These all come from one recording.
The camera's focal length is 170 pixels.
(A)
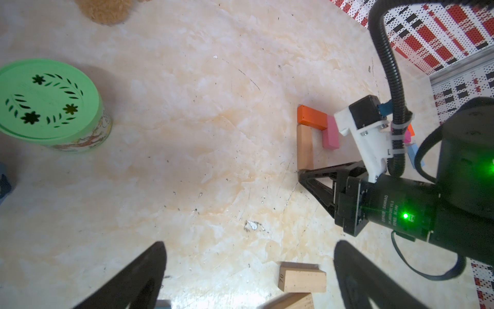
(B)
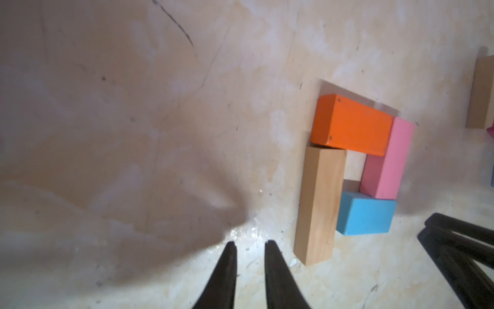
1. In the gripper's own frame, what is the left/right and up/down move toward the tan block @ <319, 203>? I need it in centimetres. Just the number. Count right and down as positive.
(4.6, -0.9)
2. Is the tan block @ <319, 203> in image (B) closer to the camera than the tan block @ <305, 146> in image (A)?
yep
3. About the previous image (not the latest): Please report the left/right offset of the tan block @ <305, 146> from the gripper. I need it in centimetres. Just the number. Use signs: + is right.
9.6
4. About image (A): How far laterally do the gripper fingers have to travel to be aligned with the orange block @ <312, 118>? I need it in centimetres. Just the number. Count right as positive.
11.6
